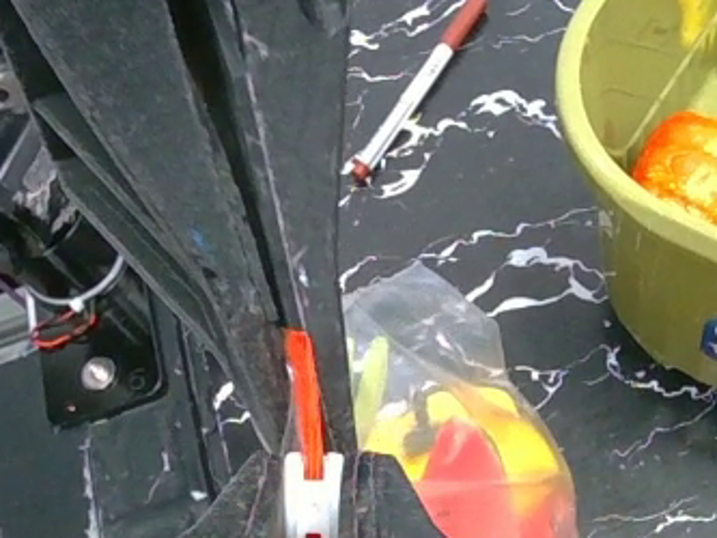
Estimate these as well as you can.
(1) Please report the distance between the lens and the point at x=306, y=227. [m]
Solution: 0.143 m.
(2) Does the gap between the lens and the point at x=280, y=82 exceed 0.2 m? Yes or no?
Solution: No.
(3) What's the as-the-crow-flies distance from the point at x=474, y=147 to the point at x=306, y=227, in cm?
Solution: 41.2 cm.
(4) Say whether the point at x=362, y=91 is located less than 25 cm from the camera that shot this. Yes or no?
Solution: No.
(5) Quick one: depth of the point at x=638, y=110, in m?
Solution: 0.416 m.
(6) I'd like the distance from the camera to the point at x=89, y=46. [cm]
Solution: 12.3 cm.
